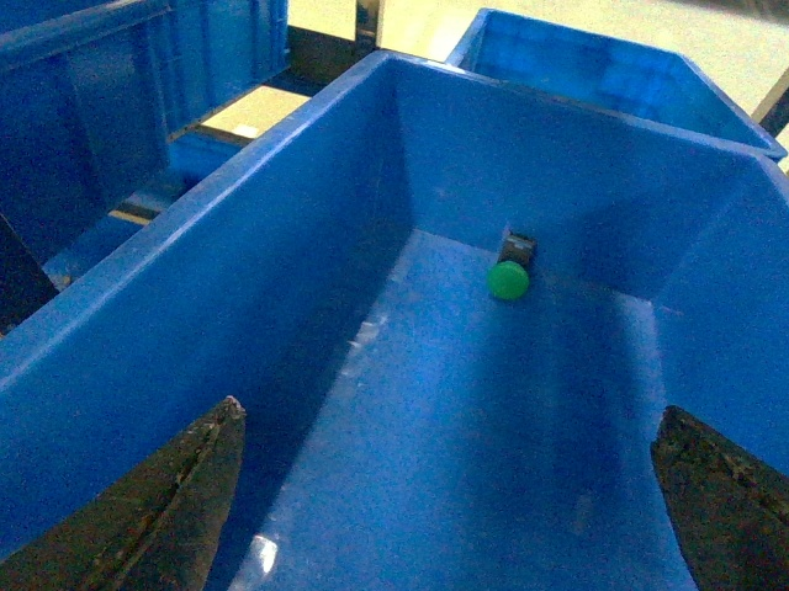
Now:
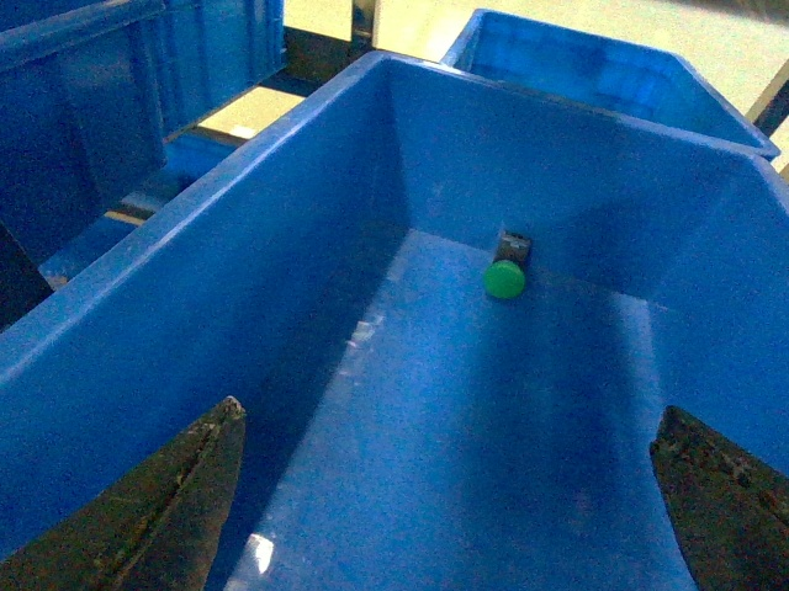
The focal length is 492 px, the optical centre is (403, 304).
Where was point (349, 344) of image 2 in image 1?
[353, 344]
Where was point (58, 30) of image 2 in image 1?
[63, 29]
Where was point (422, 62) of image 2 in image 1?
[426, 61]
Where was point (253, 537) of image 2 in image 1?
[257, 538]
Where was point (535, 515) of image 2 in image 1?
[539, 517]
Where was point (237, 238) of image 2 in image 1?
[241, 238]
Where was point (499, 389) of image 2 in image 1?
[503, 390]
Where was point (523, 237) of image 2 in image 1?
[527, 237]
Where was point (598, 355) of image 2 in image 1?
[602, 356]
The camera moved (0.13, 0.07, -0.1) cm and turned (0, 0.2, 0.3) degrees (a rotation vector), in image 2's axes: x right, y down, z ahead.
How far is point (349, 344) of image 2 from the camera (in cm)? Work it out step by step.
Match in image 1: (353, 344)
Lens distortion: small
Corrected for the turn = (353, 344) rotated by (0, -0.2, -0.3) degrees = (351, 344)
Disparity in x = 351 - 349 = 2 px, too small to triangulate
Estimated depth ≈ 40.4 cm
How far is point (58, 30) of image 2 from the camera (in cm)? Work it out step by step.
Match in image 1: (63, 29)
Lens distortion: small
Corrected for the turn = (63, 29) rotated by (0, -0.2, -0.3) degrees = (59, 30)
Disparity in x = 59 - 58 = 1 px, too small to triangulate
Estimated depth ≈ 35.2 cm
